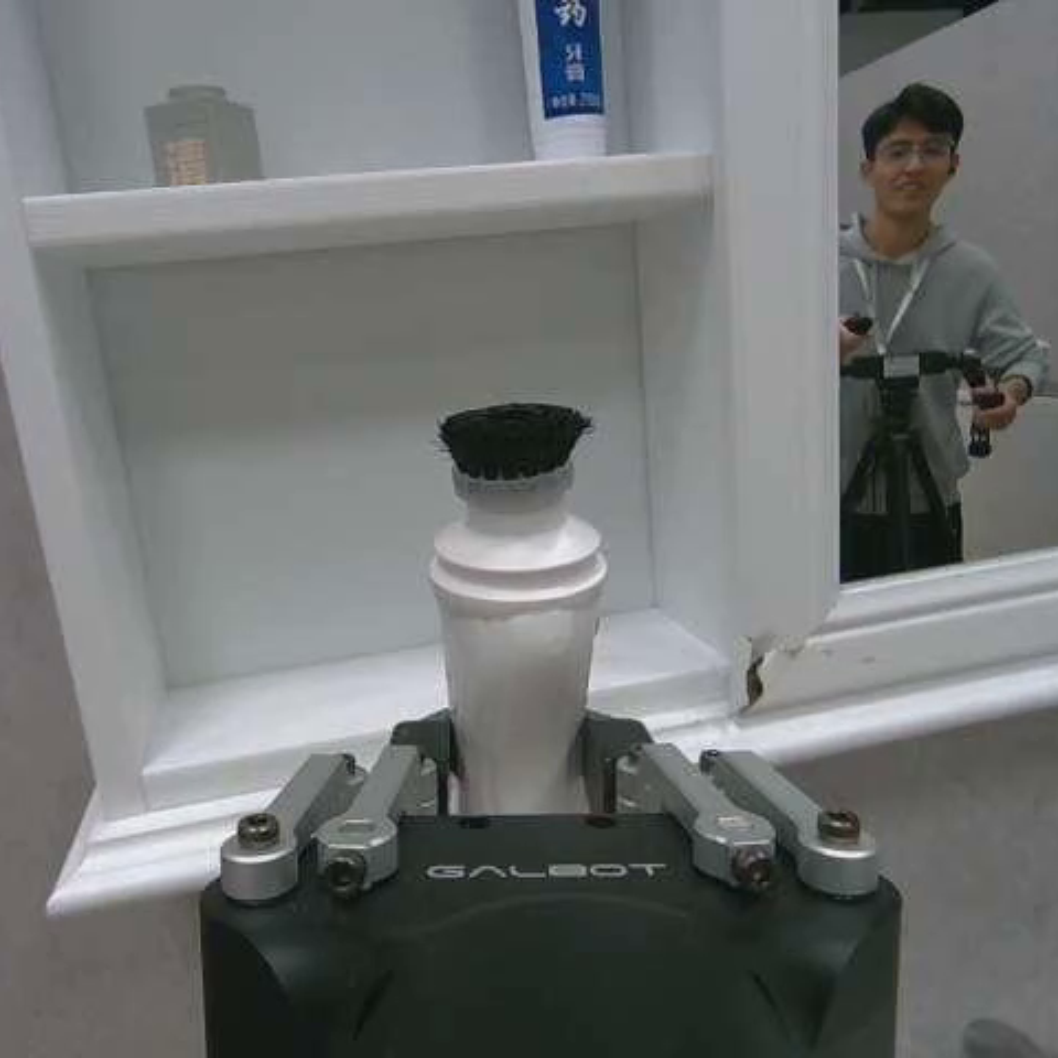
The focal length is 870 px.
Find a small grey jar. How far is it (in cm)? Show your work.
Pixel: (201, 133)
Opposite edges: (150, 142), (255, 128)
Size in the image = sqrt((255 - 150)^2 + (142 - 128)^2) = 106 px
Physical size: about 4.2 cm
Distance from the camera = focal length * physical size / size in the image = 870 * 4.2 / 106 = 34.5 cm
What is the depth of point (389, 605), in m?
0.451
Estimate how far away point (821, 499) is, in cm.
37.0
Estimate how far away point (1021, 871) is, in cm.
58.0
